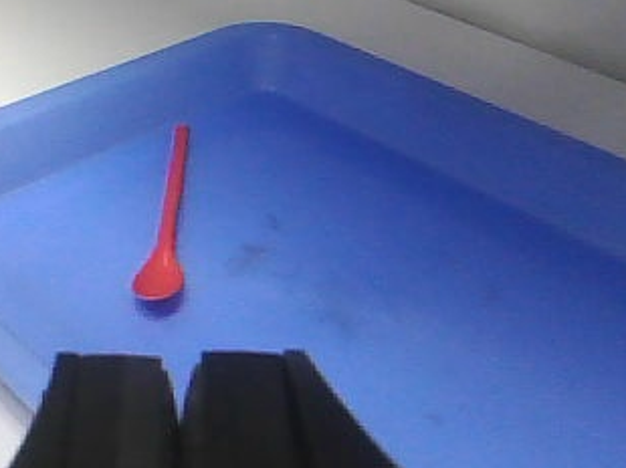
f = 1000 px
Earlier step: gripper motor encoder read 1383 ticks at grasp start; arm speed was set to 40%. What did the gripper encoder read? 1383 ticks
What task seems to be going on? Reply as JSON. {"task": "picking up or placing a red spoon in a blue tray"}
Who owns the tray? I can't tell from the photo who owns the tray.
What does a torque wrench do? It tightens a bolt or nut to a chosen torque.
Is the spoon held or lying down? The spoon is lying down in the tray, not held by the gripper.
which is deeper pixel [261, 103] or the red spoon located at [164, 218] pixel [261, 103]
